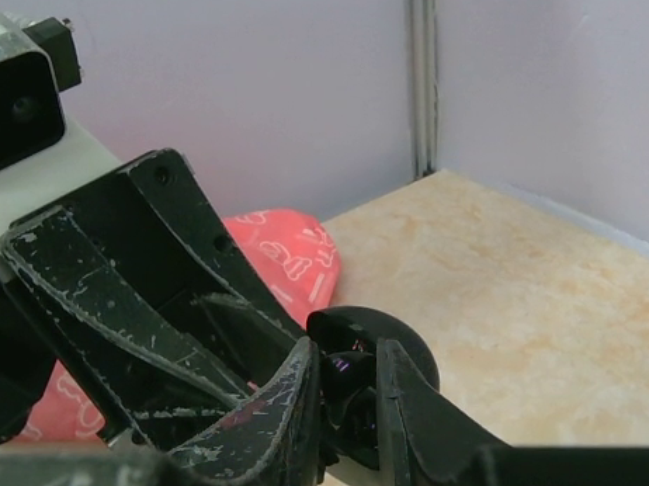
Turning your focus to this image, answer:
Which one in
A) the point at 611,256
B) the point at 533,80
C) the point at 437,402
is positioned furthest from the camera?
the point at 533,80

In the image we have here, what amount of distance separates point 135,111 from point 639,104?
0.580 meters

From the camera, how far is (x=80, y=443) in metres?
0.500

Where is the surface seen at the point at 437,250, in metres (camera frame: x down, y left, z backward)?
(0.010, -0.148, -0.710)

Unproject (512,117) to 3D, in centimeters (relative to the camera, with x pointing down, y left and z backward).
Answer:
(-17.8, -26.6, -77.2)

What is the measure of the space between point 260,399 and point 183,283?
0.118 meters

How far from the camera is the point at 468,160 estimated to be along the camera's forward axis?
0.883 m

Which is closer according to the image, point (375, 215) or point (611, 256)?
point (611, 256)

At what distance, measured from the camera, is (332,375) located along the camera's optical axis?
0.458ft

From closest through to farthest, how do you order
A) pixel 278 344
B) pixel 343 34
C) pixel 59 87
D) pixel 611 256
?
1. pixel 278 344
2. pixel 59 87
3. pixel 611 256
4. pixel 343 34

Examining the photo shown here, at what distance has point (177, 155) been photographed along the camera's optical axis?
20.6 centimetres

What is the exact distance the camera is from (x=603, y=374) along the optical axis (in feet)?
1.629

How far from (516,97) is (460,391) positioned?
44.3 cm

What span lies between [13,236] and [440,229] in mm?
632

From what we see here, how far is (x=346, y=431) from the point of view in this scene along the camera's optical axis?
0.143 meters

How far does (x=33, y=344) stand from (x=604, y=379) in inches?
18.34

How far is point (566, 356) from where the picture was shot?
20.62 inches

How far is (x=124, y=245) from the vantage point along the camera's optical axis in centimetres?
20.0

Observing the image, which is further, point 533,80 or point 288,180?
point 288,180

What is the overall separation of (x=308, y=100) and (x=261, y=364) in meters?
0.640

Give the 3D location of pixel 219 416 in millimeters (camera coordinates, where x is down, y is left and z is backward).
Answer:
(56, 33, -176)

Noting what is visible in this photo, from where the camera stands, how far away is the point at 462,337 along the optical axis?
56.5 cm

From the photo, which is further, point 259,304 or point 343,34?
point 343,34
